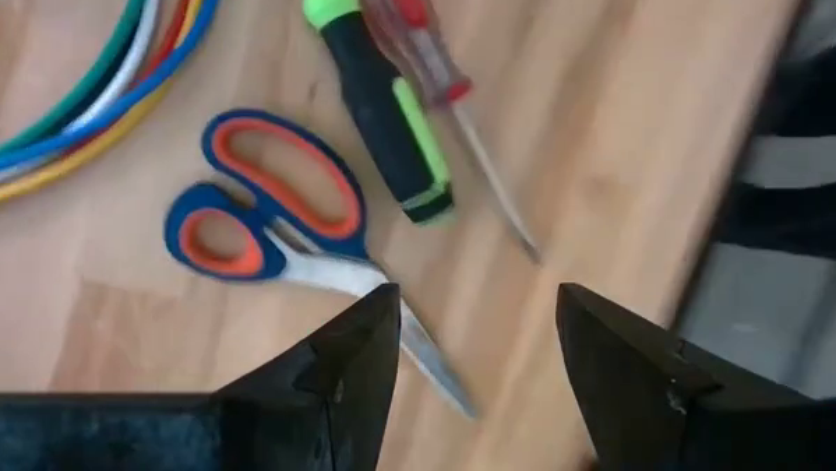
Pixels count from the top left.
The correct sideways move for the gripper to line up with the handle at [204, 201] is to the left.
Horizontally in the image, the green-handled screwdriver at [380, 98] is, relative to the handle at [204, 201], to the right.
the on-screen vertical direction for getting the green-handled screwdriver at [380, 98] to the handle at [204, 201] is down
